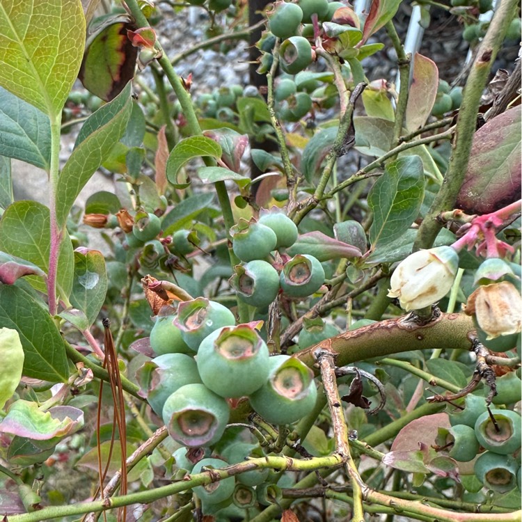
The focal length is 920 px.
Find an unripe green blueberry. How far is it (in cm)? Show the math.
Position in the image: (233, 361)
Endpoints: (207, 387), (259, 336)
Apparent size = sqrt((259 - 207)^2 + (387 - 336)^2) = 73 px
Physical size: about 1.0 cm
Distance = focal length * physical size / apparent size = 920 * 1.0 / 73 = 12.6 cm
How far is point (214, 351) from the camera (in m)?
0.131
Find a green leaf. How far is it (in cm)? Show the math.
Position in the image: (91, 149)
Endpoints: (56, 219), (130, 84)
Apparent size = sqrt((130 - 56)^2 + (219 - 84)^2) = 154 px
Physical size: about 2.8 cm
Distance = focal length * physical size / apparent size = 920 * 2.8 / 154 = 16.7 cm
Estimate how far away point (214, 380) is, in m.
0.132
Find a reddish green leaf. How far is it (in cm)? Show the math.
Position in the image: (108, 61)
Endpoints: (98, 96), (120, 21)
Apparent size = sqrt((120 - 98)^2 + (96 - 21)^2) = 78 px
Physical size: about 1.9 cm
Distance = focal length * physical size / apparent size = 920 * 1.9 / 78 = 22.4 cm
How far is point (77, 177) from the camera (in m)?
0.166
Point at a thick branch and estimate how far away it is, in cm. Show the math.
Position in the image: (394, 338)
Endpoints: (296, 353), (472, 326)
Apparent size = sqrt((472 - 296)^2 + (353 - 326)^2) = 178 px
Physical size: about 3.1 cm
Distance = focal length * physical size / apparent size = 920 * 3.1 / 178 = 16.0 cm
